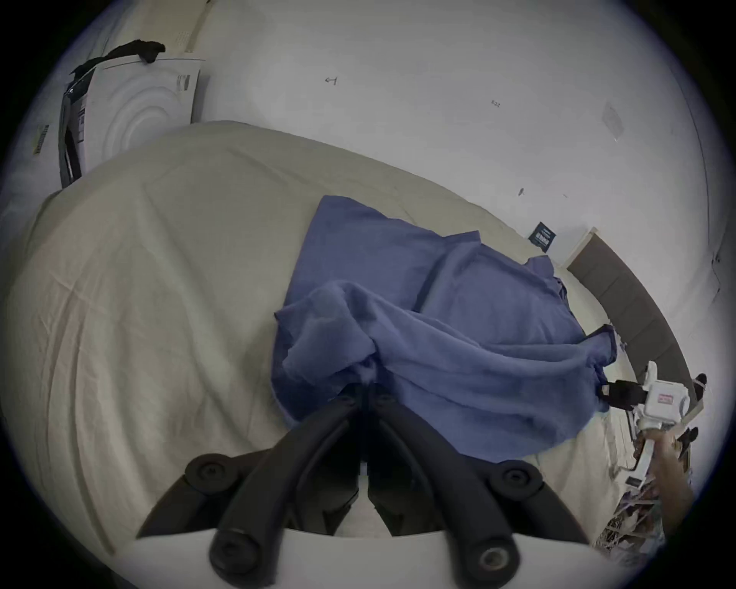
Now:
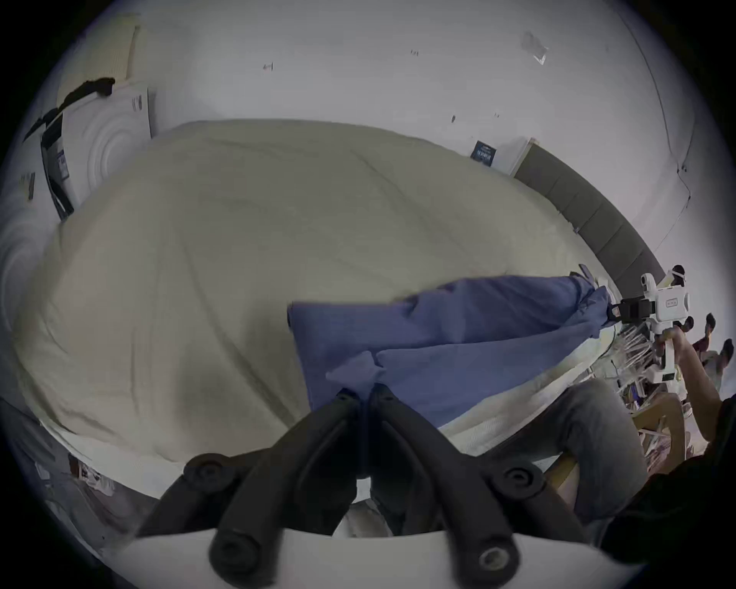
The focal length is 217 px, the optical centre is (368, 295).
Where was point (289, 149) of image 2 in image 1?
[311, 188]
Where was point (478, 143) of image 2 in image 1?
[540, 224]
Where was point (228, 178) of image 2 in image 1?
[188, 223]
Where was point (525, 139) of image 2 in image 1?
[587, 227]
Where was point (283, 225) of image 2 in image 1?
[206, 394]
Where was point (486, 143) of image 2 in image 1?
[547, 226]
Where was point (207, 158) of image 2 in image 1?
[199, 174]
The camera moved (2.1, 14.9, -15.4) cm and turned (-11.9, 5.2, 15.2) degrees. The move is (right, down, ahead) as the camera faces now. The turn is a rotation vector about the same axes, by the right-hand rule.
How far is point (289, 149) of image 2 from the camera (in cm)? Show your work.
Same point in image 1: (311, 188)
Lens distortion: too large to triangulate
Depth by eye ≈ 41.5 cm
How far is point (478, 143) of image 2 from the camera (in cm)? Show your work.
Same point in image 1: (540, 224)
Lens distortion: too large to triangulate
Depth by eye ≈ 100.8 cm
